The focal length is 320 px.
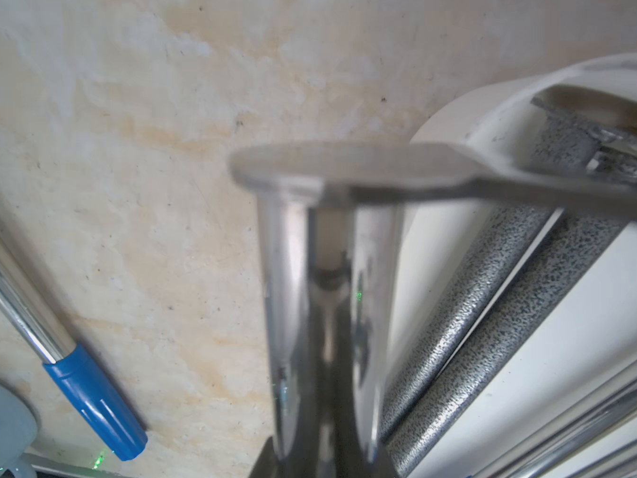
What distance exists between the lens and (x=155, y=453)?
0.296 metres

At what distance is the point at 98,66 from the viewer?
16.0 cm

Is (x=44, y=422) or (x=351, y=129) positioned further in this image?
(x=44, y=422)

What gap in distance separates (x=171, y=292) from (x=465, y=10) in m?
0.218

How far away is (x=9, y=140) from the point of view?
0.177m

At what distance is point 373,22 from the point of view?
0.479 feet

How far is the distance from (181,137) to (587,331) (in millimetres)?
266

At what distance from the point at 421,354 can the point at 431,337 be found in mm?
13

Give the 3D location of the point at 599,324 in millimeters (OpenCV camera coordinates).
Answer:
(174, 50, 198)

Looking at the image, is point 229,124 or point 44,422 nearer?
point 229,124

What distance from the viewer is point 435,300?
197 mm

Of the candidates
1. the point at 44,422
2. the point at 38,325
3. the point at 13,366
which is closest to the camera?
the point at 38,325

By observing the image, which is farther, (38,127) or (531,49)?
(38,127)

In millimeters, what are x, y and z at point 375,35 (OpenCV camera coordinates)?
(25, -84, 148)

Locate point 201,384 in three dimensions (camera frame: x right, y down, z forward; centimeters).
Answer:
(-9.6, 11.2, 25.1)

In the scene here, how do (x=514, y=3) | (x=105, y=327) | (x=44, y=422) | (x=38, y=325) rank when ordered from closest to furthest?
(x=514, y=3) → (x=38, y=325) → (x=105, y=327) → (x=44, y=422)

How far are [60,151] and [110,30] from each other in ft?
0.231

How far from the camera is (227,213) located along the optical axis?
0.617ft

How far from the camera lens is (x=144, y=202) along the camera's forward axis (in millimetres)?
188

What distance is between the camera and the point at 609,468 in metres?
0.180

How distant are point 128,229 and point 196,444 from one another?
208 mm

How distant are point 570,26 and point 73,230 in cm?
27.9

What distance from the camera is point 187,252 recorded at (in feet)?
0.658
